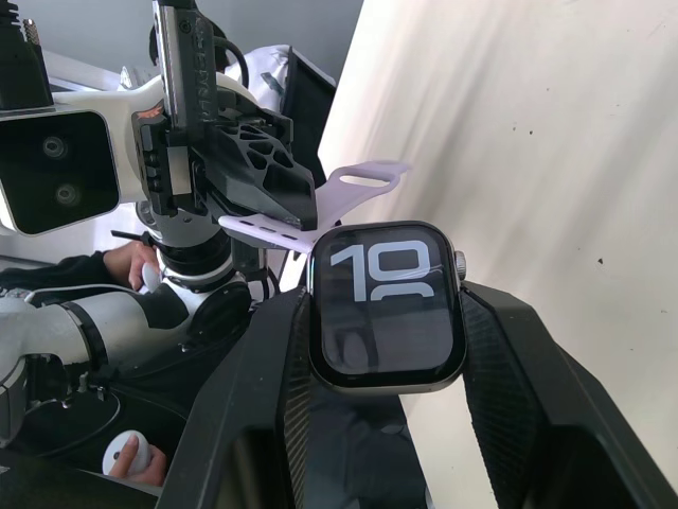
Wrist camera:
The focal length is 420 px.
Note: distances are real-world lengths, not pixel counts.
Question: How distant is the spot at pixel column 531, row 234 from the spot at pixel column 344, row 187?
Answer: 8.4 cm.

Question: please estimate depth for the spot at pixel column 370, row 357
Answer: 9.0 cm.

Question: I want to know how far the spot at pixel column 556, row 134 is from the camera.
Answer: 17.7 cm.

